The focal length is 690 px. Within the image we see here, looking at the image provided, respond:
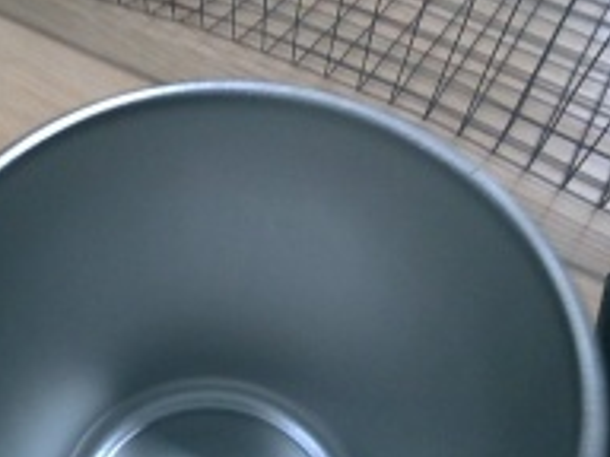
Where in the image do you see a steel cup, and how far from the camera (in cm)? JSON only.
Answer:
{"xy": [239, 382], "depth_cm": 12.8}

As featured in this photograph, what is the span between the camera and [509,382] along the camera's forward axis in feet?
0.312

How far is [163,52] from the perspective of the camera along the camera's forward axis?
274 millimetres

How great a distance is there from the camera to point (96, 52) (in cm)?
26.9

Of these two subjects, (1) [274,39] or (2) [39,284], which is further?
(1) [274,39]

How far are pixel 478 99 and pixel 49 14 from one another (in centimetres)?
17.6

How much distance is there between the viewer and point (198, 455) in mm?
121

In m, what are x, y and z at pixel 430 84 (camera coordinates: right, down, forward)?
(0.046, -0.055, 0.279)

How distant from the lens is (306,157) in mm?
105

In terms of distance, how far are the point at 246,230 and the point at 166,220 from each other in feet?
0.043

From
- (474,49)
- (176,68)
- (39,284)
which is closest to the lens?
(39,284)

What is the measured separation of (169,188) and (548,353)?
2.21 inches

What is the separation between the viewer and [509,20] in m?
0.283

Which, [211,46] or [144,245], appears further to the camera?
[211,46]

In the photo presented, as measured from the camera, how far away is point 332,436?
123mm

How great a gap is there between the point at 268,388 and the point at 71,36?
0.202 metres

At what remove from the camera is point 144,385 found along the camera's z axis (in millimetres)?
122

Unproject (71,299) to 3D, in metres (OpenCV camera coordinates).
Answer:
(-0.036, 0.011, 0.101)
